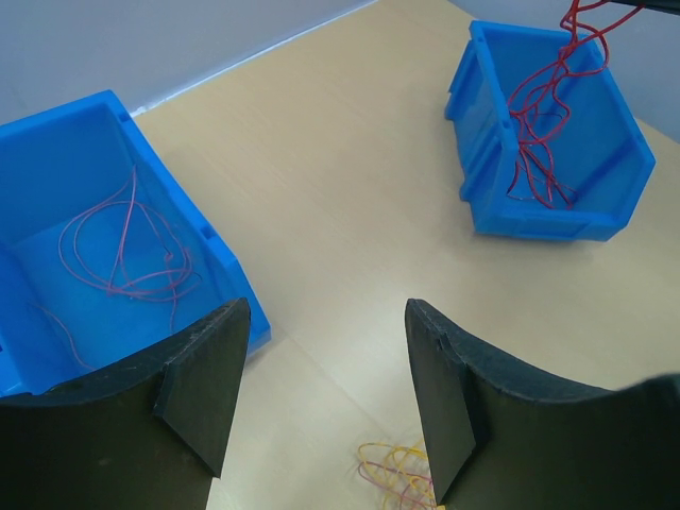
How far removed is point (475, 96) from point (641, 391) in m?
0.495

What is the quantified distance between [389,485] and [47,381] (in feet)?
0.837

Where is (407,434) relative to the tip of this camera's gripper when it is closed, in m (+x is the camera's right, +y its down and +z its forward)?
(0.060, 0.129, 0.199)

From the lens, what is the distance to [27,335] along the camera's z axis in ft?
0.923

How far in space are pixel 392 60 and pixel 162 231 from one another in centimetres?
41.1

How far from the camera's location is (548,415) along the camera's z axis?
47 mm

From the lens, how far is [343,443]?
1.111ft

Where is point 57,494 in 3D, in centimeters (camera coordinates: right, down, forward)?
(-3.8, 3.1, 5.4)

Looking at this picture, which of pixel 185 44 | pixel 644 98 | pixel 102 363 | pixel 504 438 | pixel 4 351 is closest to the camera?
pixel 504 438

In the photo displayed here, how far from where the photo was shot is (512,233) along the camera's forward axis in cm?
43.4

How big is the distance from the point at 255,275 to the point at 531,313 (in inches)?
11.03

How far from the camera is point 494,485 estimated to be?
0.222 feet

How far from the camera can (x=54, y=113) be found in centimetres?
32.9

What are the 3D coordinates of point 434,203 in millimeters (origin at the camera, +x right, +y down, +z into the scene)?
(104, -66, 477)

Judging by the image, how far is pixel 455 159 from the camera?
51.6cm

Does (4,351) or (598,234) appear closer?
(4,351)

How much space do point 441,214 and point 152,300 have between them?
1.024ft

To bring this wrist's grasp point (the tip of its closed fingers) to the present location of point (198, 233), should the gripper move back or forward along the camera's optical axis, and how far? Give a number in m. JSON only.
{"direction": "forward", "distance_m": 0.143}

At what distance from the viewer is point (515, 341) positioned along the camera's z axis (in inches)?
15.88

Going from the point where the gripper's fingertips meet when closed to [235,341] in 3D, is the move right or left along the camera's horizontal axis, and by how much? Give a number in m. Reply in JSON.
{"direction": "left", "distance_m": 0.027}

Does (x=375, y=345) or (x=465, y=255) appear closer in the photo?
(x=375, y=345)

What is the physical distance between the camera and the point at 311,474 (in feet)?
1.065

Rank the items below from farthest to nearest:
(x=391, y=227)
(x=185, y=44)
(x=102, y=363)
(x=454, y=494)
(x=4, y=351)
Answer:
(x=185, y=44), (x=391, y=227), (x=102, y=363), (x=4, y=351), (x=454, y=494)

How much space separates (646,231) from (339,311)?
15.53 inches

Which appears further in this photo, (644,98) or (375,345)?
(644,98)

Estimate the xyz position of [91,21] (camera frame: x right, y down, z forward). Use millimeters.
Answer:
(-240, -229, 394)

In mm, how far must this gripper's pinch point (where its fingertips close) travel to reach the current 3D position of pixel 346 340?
240
